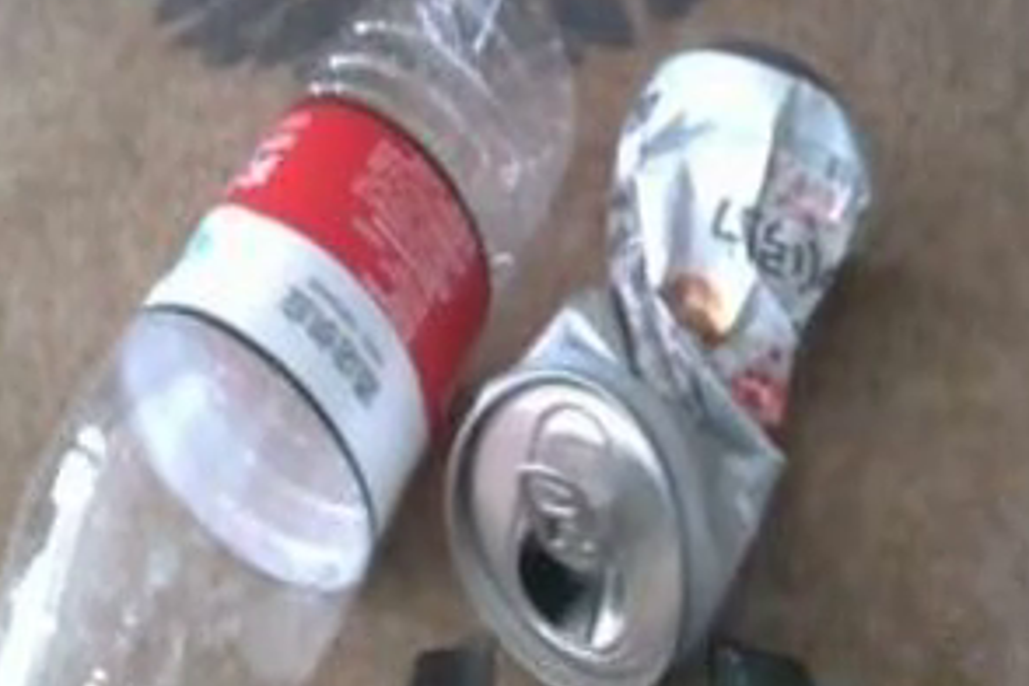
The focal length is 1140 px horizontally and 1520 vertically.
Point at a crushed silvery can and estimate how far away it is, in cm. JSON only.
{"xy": [617, 460], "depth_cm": 21.2}
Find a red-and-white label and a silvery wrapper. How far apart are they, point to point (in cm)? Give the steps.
Red-and-white label: pixel (337, 257), depth ≈ 23.2 cm
Silvery wrapper: pixel (740, 176), depth ≈ 25.1 cm
Gap across the image ≈ 8.6 cm
Depth gap = 25.1 - 23.2 = 1.9 cm
Total distance = √(gap across the image² + depth gap²) = √(8.6² + 1.9²) = 8.8 cm
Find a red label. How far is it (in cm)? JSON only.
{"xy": [337, 176], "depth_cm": 24.1}
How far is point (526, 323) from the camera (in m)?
0.298
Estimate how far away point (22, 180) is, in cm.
38.3
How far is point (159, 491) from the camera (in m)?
0.213
